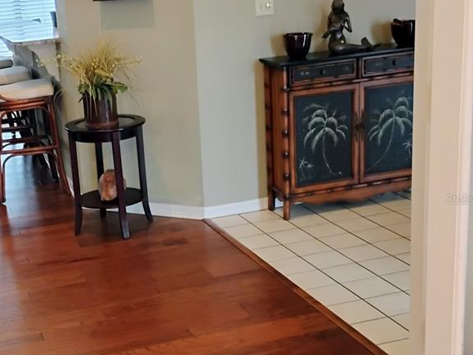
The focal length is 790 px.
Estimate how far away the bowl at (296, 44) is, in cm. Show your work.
Edges: (283, 43), (311, 43)
Physical span: about 16.1 cm
Apparent span = 311 - 283 = 28 px
Distance from the camera = focal length * physical span / apparent span = 790 * 16.1 / 28 = 454.3 cm
